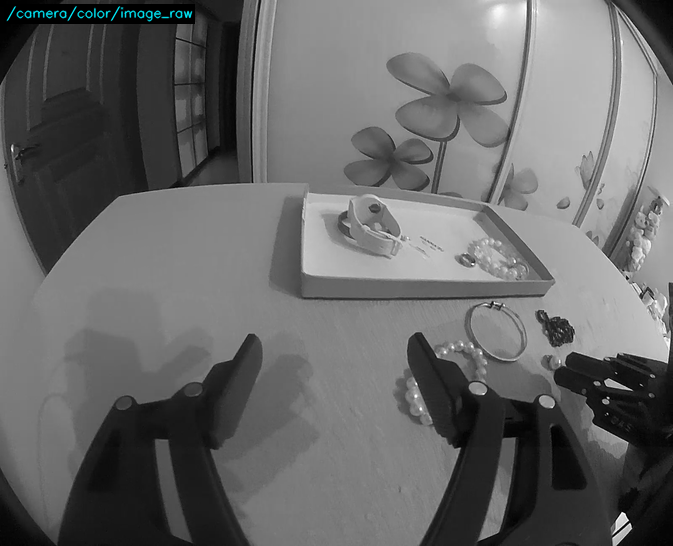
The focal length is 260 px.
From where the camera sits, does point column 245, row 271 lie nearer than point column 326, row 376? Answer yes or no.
No
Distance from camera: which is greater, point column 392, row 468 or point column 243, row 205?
Point column 243, row 205
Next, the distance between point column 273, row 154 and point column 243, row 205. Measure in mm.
417 mm
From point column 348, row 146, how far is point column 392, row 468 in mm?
733 mm
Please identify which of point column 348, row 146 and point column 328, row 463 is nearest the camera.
Point column 328, row 463
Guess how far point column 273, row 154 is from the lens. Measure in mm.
663 mm
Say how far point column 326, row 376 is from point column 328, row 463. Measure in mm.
60 mm
